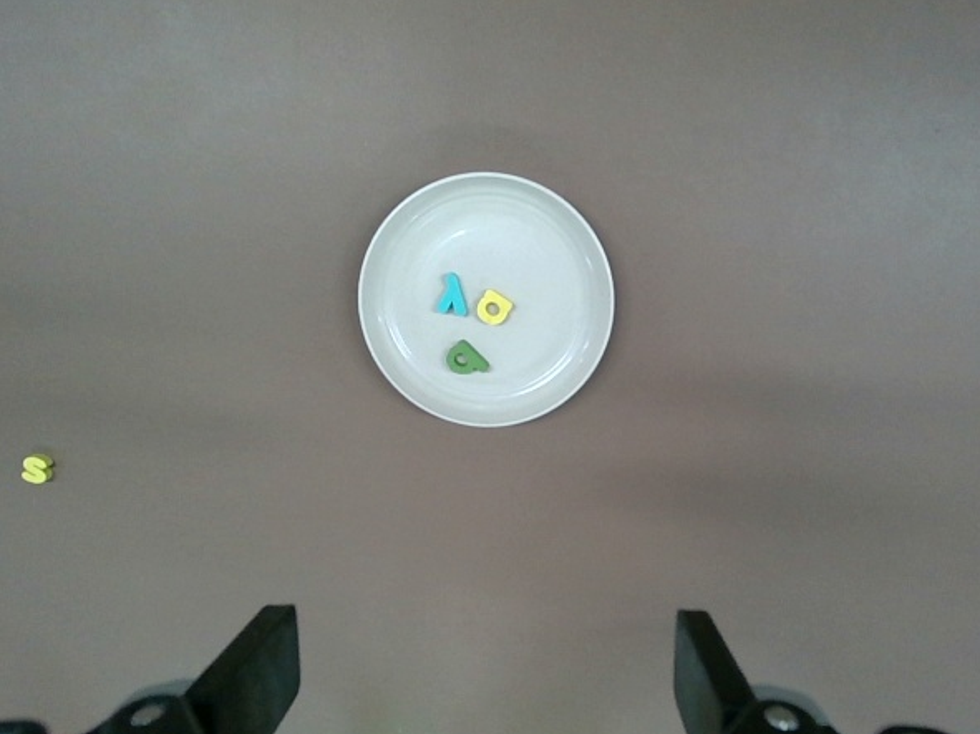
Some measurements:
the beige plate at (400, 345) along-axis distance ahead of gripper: 36.7 cm
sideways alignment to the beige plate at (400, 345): Left: 9.5 cm
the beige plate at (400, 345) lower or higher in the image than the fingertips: Higher
